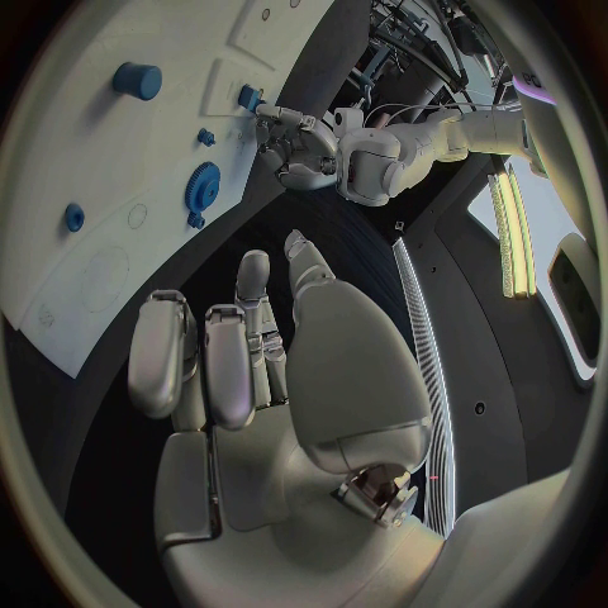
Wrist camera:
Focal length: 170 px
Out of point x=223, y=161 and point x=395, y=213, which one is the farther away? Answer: point x=395, y=213
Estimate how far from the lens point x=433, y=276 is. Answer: 1.64 m
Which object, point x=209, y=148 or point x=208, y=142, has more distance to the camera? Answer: point x=209, y=148
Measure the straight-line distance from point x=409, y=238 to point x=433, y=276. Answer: 0.94 m
